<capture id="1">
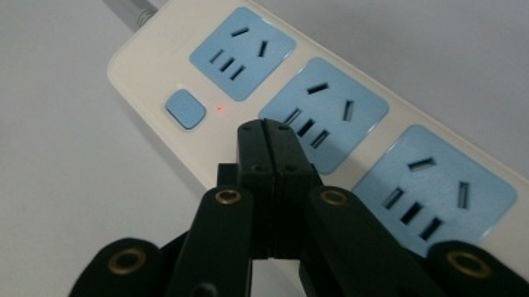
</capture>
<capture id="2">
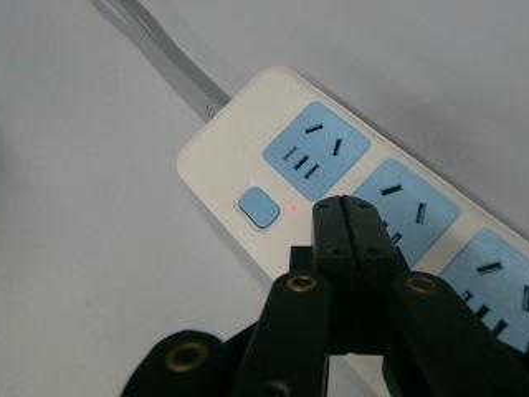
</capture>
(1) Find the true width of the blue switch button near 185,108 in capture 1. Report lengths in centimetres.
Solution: The breadth of the blue switch button near 185,108 in capture 1 is about 1.2 cm.
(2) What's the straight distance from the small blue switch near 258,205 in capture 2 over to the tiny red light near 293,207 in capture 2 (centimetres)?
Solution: The actual distance between the small blue switch near 258,205 in capture 2 and the tiny red light near 293,207 in capture 2 is close to 1.5 cm.
